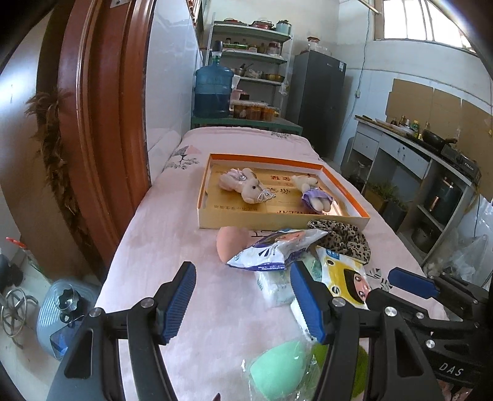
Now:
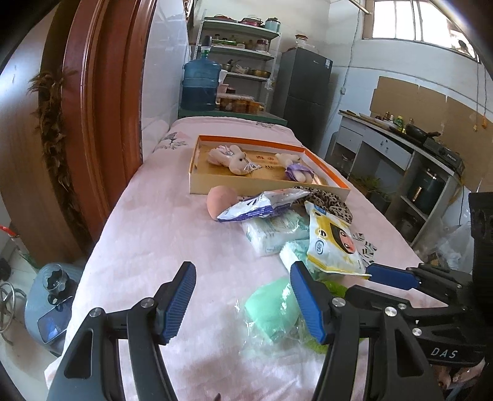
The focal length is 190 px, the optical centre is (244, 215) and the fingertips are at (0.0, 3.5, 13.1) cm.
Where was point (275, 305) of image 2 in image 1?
[281, 369]
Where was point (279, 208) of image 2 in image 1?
[294, 255]
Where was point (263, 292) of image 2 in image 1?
[270, 355]
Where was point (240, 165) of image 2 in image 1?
[254, 194]
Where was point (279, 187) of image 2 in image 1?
[295, 225]
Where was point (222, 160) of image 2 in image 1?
[234, 186]
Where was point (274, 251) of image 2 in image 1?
[285, 302]
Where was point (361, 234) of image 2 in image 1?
[378, 269]
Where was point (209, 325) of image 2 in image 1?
[215, 382]
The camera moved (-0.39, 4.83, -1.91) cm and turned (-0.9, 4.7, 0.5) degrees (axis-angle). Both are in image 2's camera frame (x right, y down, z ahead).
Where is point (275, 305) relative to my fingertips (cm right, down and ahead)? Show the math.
Match in image 1: (281, 369)
Lens distortion: too large to triangulate
Depth by eye ≈ 11.8 cm
Right of the camera ≈ 2.1 cm
Down from the camera ≈ 6.1 cm
From the fingertips = (right, down, depth) - fingertips = (2.1, 6.1, 11.8) - (0.0, 3.5, 13.1) = (2.1, 2.6, -1.3) cm
If I closed now, would that point be between the fingertips? no
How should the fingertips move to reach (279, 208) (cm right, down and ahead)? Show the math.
Match in image 1: (294, 255)
Lens distortion: small
With the camera's turn undone = (294, 255) rotated by (0.9, -4.7, -0.5) degrees = (278, 251)
Parallax in y = 251 - 208 = 43 px
Pixels from centre = 251 - 215 = 36 px
Depth = (focal length · move down - pixels from centre · move ahead) / parallax = (190 · 4.83 - 36 · (-1.91)) / 43 = (917.7 - (-68.76)) / 43 = 986.46 / 43 = 22.9 cm
Right of the camera = (x - centre x) · depth / focal length = (279 - 244) · 22.9 / 190 = 4.2 cm
Down from the camera = (y - centre y) · depth / focal length = (208 - 215) · 22.9 / 190 = -0.8 cm
From the fingertips = (right, down, depth) - fingertips = (4.2, -0.8, 22.9) - (0.0, 3.5, 13.1) = (4.2, -4.3, 9.8) cm
If I closed now, would that point be between the fingertips? no
